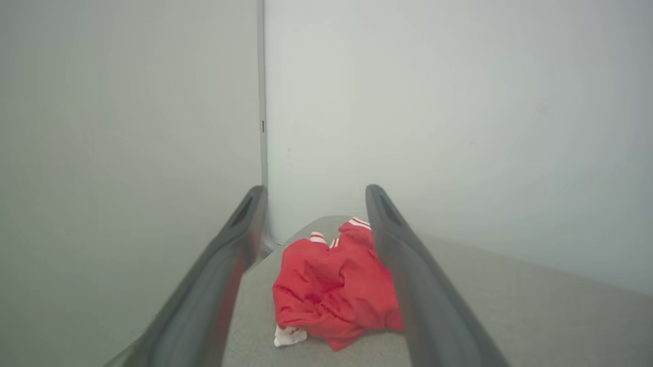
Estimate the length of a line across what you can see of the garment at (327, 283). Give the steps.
Real size: about 16.2 cm
Opposite edges: (312, 233), (347, 345)
Size in the image = sqrt((347 - 312)^2 + (345 - 233)^2) = 117 px
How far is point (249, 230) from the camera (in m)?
0.081
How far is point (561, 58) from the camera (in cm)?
44.7
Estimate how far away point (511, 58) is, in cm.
48.4
